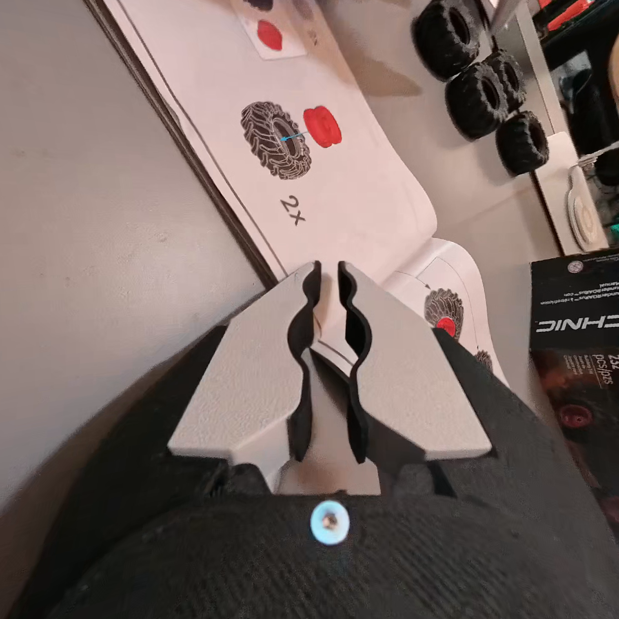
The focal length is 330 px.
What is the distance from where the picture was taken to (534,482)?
58 millimetres

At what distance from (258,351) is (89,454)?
7.1cm

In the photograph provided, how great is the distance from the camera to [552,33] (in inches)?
21.84

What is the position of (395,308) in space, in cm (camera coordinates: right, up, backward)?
(2.7, 0.1, -10.1)

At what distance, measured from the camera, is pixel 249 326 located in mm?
96

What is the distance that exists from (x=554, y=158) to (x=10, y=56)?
0.485 meters

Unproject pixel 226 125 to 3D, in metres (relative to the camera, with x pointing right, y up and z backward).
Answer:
(-0.037, 0.084, -0.146)

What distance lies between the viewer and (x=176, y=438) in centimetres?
6.9

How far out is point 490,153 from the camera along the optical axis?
0.291 metres

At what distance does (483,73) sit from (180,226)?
280mm

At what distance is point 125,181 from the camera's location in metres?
0.126

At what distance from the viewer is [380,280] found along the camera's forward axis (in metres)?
0.185

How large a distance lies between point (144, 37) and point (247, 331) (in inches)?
5.27

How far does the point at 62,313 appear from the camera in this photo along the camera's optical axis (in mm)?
113

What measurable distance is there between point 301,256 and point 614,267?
265 millimetres

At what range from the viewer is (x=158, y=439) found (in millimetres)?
69

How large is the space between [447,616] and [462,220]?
0.256 metres

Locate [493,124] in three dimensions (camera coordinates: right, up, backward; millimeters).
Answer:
(154, 156, -256)
